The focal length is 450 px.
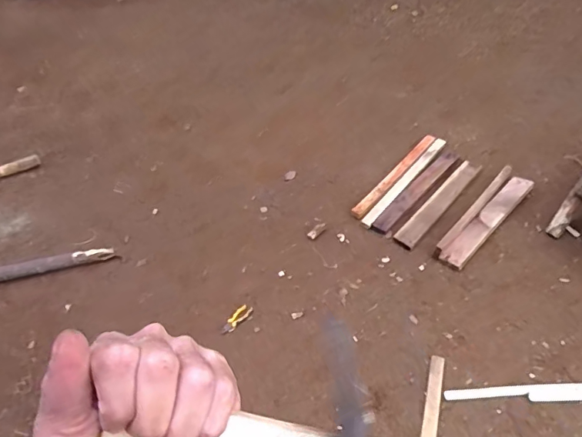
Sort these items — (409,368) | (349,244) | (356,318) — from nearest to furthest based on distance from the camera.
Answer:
(409,368) < (356,318) < (349,244)

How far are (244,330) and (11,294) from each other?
3.525 ft

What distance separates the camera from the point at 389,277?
1940 mm

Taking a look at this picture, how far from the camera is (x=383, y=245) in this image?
205.9 centimetres

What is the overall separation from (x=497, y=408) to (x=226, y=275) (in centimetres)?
117.0

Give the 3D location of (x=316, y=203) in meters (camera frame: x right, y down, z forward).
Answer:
(0.128, -0.075, 2.244)

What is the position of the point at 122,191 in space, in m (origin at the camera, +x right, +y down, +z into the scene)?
(-0.916, -0.145, 2.455)

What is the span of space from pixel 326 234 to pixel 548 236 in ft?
3.260

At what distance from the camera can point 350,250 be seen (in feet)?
6.749

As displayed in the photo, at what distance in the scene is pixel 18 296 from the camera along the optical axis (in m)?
1.973

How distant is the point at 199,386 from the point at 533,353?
1.751 metres

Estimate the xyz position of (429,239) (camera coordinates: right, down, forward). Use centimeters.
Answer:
(62.7, 9.6, 203.4)

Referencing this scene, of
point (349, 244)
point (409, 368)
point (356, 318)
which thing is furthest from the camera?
point (349, 244)

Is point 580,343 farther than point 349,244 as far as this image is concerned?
No

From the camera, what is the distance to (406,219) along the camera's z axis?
83.91 inches

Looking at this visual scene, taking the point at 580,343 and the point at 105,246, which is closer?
the point at 580,343

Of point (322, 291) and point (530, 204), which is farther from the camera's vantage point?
point (530, 204)

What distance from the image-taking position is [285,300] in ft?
6.080

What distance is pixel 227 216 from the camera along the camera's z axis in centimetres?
227.3

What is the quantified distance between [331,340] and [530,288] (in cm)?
85.2

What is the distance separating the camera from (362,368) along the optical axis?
1.651 metres

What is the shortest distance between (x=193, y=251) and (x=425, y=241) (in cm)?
108.1

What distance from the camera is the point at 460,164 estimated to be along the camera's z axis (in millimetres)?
2360
